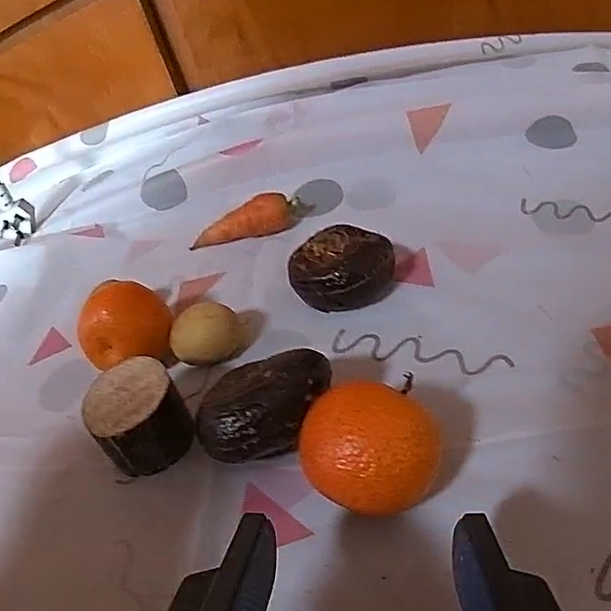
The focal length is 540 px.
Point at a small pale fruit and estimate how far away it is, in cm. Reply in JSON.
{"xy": [206, 334], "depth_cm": 20.1}
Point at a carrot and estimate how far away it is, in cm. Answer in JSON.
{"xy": [265, 214], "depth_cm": 26.0}
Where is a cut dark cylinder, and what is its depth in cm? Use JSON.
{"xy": [137, 418], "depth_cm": 16.4}
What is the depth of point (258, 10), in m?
0.355
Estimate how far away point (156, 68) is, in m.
0.387
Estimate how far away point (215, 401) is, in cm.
16.2
